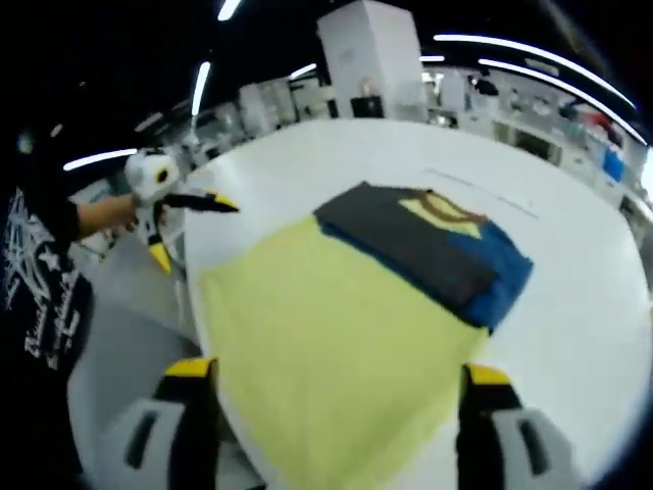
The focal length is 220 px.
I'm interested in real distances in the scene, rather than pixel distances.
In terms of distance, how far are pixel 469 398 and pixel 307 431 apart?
0.144m

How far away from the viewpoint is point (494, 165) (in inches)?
17.64

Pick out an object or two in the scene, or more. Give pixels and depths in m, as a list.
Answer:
- folded garment (428, 250): 0.261 m

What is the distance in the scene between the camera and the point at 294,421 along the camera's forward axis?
0.154m

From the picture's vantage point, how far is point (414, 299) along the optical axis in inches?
8.78

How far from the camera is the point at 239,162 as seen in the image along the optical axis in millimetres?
895

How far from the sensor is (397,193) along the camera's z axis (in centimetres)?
38.1

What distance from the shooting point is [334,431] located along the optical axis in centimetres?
14.3

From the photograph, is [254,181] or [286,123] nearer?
[254,181]

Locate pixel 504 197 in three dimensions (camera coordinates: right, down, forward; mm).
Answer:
(356, -143, 331)

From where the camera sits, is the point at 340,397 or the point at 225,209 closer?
the point at 340,397

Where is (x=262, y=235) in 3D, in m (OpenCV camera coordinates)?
(-0.131, -0.054, 0.369)

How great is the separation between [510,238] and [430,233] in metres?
0.143

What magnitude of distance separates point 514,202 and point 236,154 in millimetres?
1412

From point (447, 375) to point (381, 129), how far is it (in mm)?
1050

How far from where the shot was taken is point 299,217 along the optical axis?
0.386 meters

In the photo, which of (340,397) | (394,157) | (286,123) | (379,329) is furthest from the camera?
(286,123)

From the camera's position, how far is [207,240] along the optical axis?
0.407m
